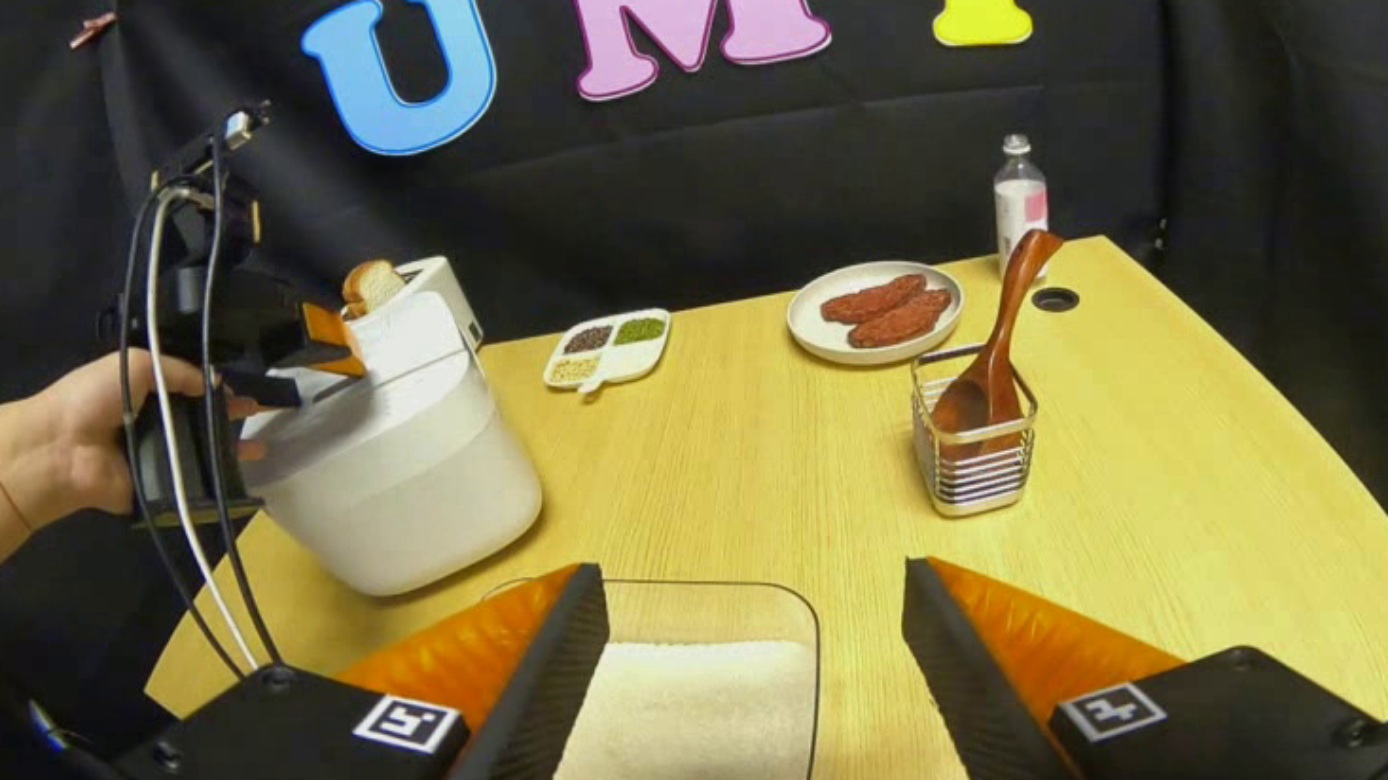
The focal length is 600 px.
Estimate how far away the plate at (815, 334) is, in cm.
70.7
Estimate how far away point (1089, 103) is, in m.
0.808
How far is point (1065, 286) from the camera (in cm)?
65.8
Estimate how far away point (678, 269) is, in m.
0.906
